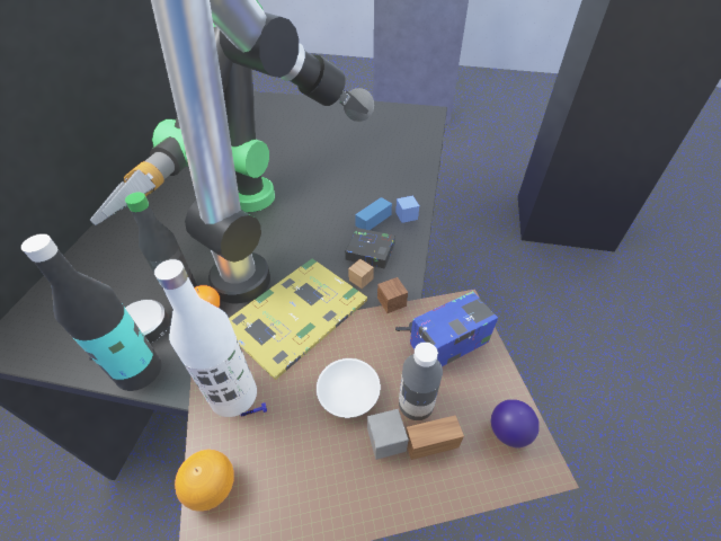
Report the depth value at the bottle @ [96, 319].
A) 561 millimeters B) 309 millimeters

A

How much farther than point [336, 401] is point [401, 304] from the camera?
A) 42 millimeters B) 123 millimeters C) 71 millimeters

B

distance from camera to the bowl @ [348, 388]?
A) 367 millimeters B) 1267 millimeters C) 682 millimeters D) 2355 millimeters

C

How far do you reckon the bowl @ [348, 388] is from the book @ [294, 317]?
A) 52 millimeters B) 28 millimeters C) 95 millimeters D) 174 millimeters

D

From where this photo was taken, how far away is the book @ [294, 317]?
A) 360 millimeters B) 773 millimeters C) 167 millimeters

B

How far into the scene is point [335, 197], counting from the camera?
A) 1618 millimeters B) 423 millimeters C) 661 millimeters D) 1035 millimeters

D

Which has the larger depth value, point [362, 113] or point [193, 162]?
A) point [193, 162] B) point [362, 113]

B

